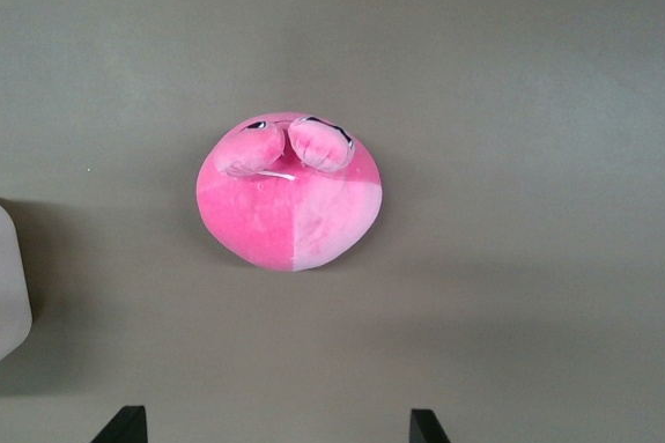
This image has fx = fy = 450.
> Can you tell how far the toy seen at (290, 186) is from the camera?
The toy seen at (290, 186) sits about 388 millimeters away.
> What does the toy seen at (290, 186) measure across?
Probably around 163 millimeters.
